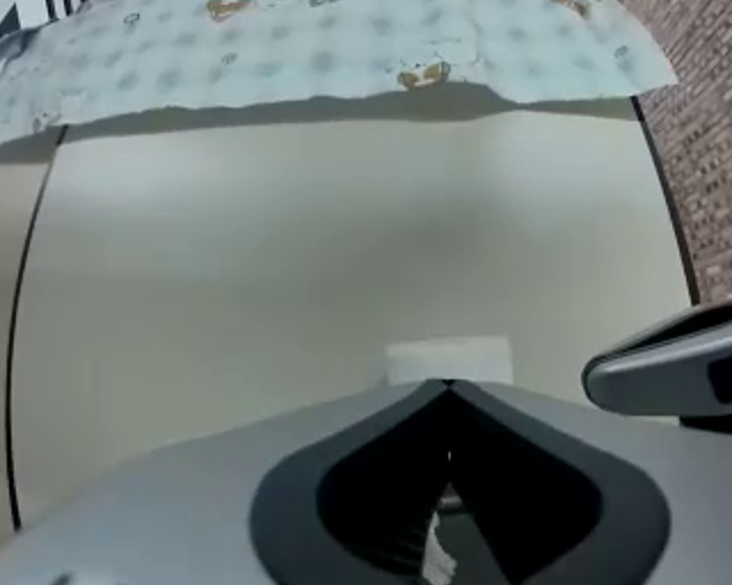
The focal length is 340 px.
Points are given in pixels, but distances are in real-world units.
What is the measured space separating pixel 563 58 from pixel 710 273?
2011mm

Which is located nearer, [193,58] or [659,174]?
[659,174]

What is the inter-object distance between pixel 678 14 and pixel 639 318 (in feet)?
8.343

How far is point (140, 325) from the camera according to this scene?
374 mm

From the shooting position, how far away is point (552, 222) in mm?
333

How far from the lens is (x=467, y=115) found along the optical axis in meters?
0.366

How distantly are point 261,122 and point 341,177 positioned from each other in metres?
0.135

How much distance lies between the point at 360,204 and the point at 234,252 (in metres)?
0.145

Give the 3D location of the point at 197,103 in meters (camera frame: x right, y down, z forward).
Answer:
(-0.226, -0.227, 0.391)

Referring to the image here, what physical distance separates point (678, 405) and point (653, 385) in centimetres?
1.3

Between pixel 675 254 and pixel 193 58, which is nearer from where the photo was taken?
pixel 675 254

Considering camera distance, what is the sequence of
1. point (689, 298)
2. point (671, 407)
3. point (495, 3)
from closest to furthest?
1. point (671, 407)
2. point (689, 298)
3. point (495, 3)

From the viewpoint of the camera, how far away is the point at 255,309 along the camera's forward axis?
359 millimetres

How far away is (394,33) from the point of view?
0.376 m

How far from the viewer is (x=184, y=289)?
0.373 meters

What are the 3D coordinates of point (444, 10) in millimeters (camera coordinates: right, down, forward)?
(97, -396, 373)

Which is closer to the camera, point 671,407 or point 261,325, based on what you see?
point 671,407

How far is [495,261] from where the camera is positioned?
1.100 feet

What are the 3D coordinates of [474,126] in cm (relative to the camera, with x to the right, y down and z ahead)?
(12.6, -19.6, 36.2)

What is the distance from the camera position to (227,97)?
38.7 centimetres

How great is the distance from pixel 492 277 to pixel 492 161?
0.138 metres

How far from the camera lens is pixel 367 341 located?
0.339 metres

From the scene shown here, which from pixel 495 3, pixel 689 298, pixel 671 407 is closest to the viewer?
pixel 671 407
